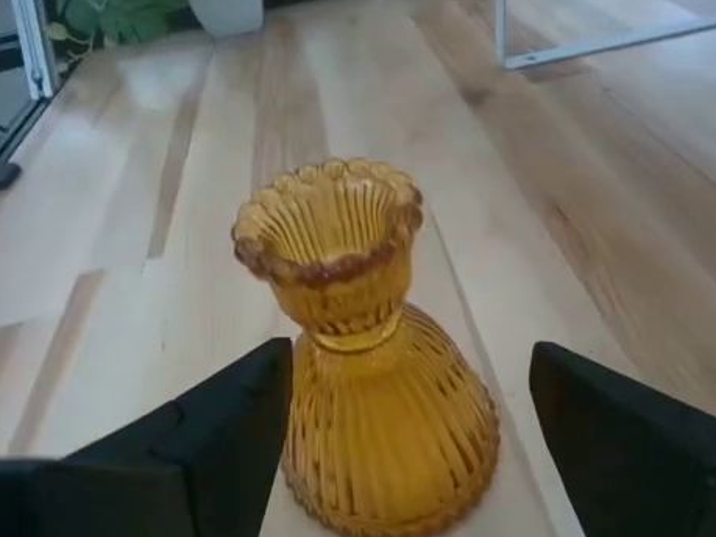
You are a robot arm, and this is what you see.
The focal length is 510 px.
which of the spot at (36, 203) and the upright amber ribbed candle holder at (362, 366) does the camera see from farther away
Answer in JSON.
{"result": "spot at (36, 203)"}
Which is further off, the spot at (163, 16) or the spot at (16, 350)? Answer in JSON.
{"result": "spot at (163, 16)"}
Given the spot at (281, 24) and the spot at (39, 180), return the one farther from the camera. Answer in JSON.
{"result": "spot at (281, 24)"}
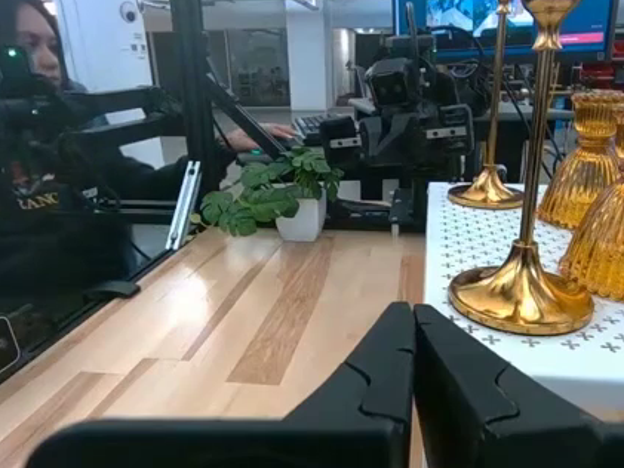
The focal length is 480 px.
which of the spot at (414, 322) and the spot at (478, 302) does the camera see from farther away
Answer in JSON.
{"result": "spot at (478, 302)"}
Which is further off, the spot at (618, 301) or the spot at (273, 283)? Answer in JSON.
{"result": "spot at (273, 283)"}
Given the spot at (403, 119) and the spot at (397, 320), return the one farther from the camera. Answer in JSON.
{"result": "spot at (403, 119)"}
